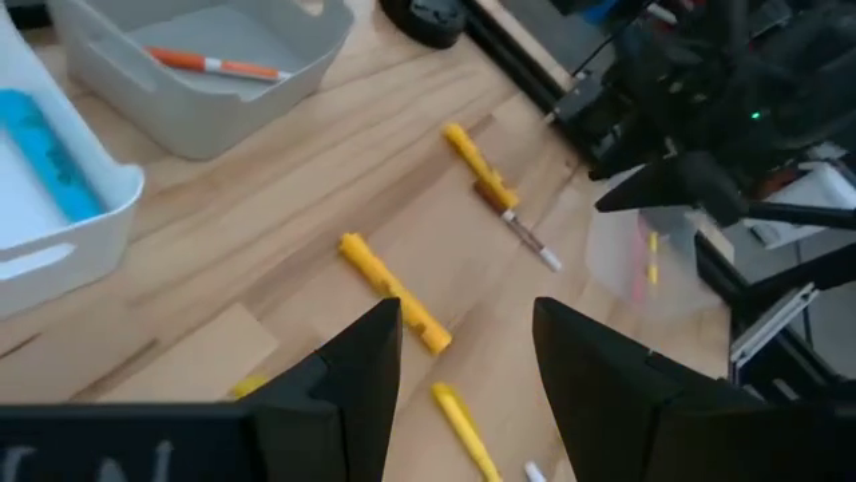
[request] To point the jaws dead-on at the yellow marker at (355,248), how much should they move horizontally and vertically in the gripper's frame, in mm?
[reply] To line the gripper up with the yellow marker at (355,248) in its own frame, it should move 72 mm left and 66 mm down.
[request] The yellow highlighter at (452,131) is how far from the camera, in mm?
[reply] The distance from the camera to the yellow highlighter at (452,131) is 498 mm.
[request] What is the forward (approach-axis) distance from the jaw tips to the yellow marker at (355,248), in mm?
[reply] Counting only the direction the gripper points, the yellow marker at (355,248) is ahead of the jaw tips by 230 mm.
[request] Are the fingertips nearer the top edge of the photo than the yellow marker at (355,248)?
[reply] No.
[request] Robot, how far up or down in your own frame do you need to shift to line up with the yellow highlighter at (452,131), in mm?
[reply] Viewed through the wrist-mounted camera, the yellow highlighter at (452,131) is displaced vertically from the gripper's boresight by 8 mm up.
